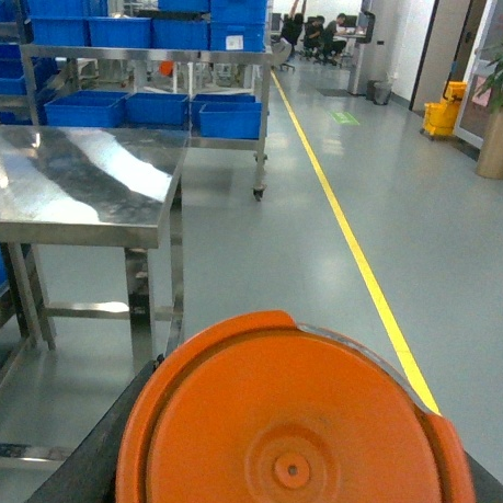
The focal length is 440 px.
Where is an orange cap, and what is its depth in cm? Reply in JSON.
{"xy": [294, 433], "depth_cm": 6.6}
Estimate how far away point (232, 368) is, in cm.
6.9
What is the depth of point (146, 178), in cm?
87.5
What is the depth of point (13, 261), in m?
1.36
